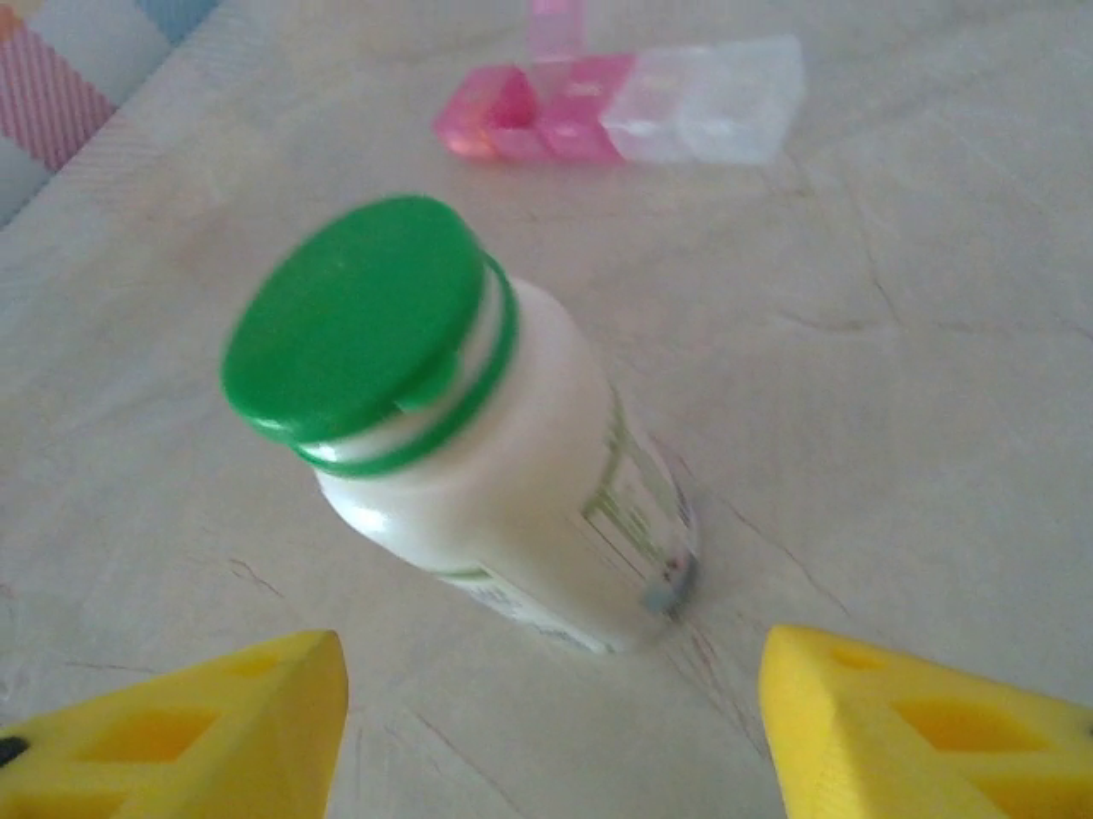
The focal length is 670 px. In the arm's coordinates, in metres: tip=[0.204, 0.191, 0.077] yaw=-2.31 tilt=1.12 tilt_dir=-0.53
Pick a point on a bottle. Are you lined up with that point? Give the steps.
Bottle: at (504, 487)
Where the gripper would land if lowered straight down: (674, 740)
Offset right in the picture ≈ 0.000 m
Offset up in the picture ≈ 0.021 m
Picture right, in the arm's axes = (cos(yaw), sin(yaw)) = (cos(-2.31), sin(-2.31)) = (-0.674, -0.739)
Picture up, in the arm's axes = (-sin(yaw), cos(yaw)) = (0.739, -0.674)
Move = offset right × picture right + offset up × picture up = 0.000 × (-0.674, -0.739) + 0.021 × (0.739, -0.674) = (0.016, -0.014) m
New position = tip + move = (0.204, 0.191) + (0.016, -0.014) = (0.220, 0.177) m
Distance to move = √(0.016² + (-0.014)²) = 0.021 m
Lined up (within 0.02 m)? 0.021 ≥ 0.02, so no
